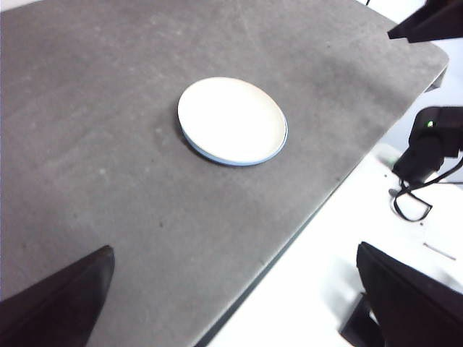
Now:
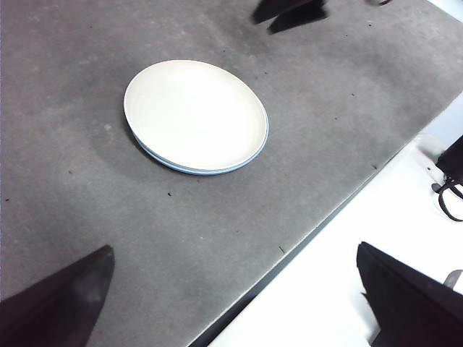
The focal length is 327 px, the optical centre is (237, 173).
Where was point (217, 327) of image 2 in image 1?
[210, 334]
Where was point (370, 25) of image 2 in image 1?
[329, 46]
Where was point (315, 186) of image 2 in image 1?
[286, 202]
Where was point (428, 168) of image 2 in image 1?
[385, 175]
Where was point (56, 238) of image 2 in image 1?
hidden
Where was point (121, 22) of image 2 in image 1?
[105, 71]
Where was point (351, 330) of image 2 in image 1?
[323, 324]
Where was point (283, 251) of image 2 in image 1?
[262, 263]
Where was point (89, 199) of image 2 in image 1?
[93, 236]
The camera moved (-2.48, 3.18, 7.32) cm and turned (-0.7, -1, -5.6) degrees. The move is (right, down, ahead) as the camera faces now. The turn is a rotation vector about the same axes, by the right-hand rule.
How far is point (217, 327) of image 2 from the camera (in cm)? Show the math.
In image 1: (210, 334)
Lens distortion: small
Corrected for the turn = (210, 334) rotated by (0.7, 1, 5.6) degrees = (201, 326)
Shift in x = 201 - 217 = -16 px
Pixels from centre = 201 - 237 = -36 px
Depth = (focal length * move right - pixels from centre * move ahead) / shift = (327 * (-2.48) - (-36) * 7.32) / (-16) = (-810.96 - (-263.52)) / (-16) = -547.44 / (-16) = 34.2 cm
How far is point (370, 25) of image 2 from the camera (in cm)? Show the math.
In image 1: (329, 46)
Lens distortion: small
Corrected for the turn = (329, 46) rotated by (0.7, 1, 5.6) degrees = (348, 51)
Shift in y = 51 - 25 = 26 px
Pixels from centre = 51 - 173 = -122 px
Depth = (focal length * move down - pixels from centre * move ahead) / shift = (327 * 3.18 - (-122) * 7.32) / 26 = (1039.86 - (-893.04)) / 26 = 1932.9 / 26 = 74.3 cm
